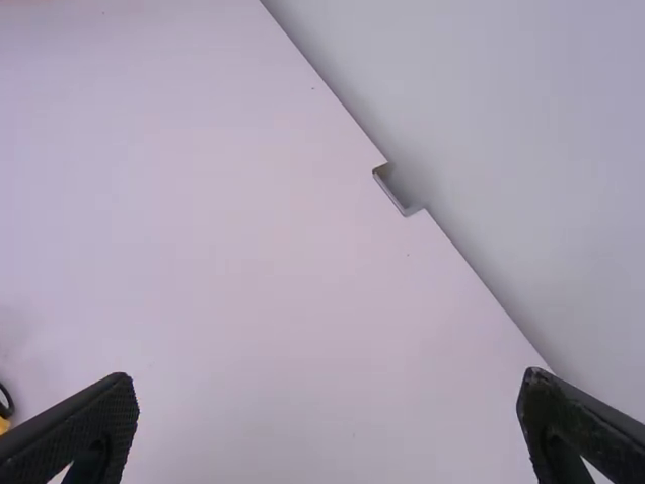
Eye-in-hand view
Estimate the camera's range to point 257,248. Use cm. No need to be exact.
35
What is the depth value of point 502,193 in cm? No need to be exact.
38
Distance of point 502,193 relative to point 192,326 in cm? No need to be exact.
31
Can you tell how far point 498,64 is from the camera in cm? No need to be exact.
34
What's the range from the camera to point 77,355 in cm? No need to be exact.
27
